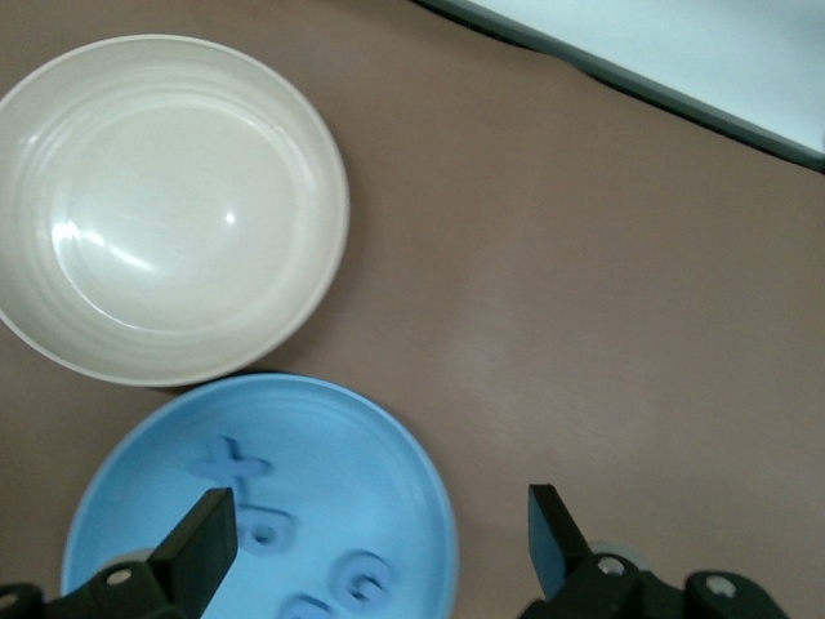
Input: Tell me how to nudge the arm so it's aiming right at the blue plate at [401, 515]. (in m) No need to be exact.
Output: 0.00 meters to the right, 0.07 meters down
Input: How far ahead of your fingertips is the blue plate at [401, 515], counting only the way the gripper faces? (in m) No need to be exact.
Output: Approximately 0.12 meters
